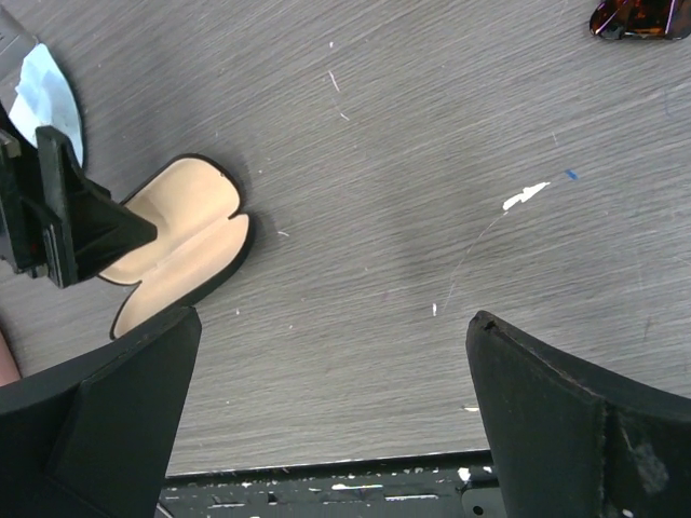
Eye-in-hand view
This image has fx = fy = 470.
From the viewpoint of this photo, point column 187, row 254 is 37.5 centimeters away.
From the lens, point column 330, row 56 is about 32.2 centimeters away.
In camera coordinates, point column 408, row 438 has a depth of 32.1 centimeters.
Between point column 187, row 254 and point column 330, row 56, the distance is 18.7 centimeters.
